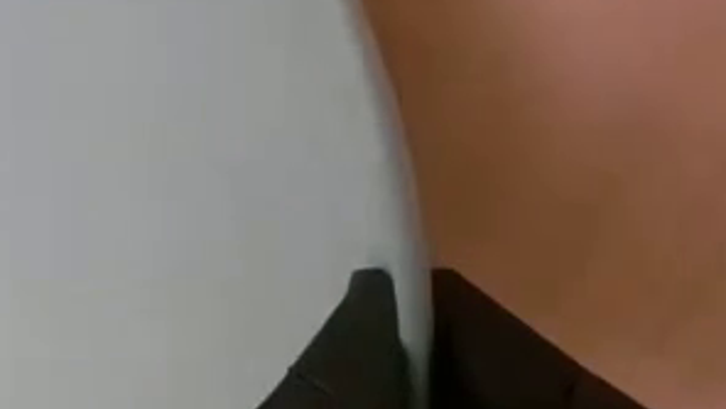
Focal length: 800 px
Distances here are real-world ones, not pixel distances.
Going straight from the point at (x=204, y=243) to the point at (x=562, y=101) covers 6.6 centimetres.
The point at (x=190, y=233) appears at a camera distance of 14.2 centimetres.
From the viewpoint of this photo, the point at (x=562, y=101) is 12.6 centimetres away.
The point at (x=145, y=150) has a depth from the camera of 14.2 centimetres.
